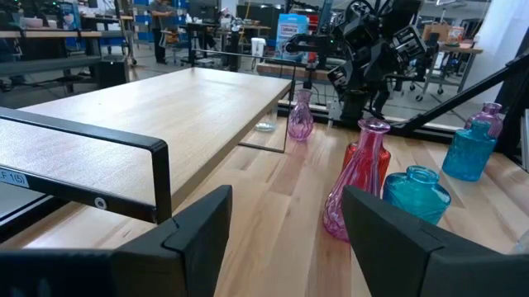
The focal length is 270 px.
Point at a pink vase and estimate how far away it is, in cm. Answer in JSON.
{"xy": [360, 176], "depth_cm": 29.9}
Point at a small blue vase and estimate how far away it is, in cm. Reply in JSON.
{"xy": [473, 145], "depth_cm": 48.8}
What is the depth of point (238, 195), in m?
0.400
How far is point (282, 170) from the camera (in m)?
0.479
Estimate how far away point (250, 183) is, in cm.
43.4
